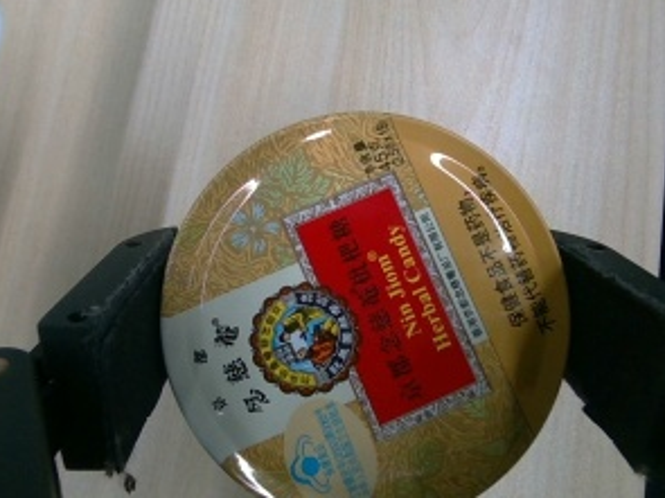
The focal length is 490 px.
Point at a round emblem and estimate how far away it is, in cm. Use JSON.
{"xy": [305, 339], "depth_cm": 7.8}
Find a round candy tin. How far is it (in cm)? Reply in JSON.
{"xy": [364, 323], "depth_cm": 7.8}
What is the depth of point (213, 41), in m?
0.147
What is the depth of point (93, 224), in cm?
13.8
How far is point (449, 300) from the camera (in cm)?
7.9
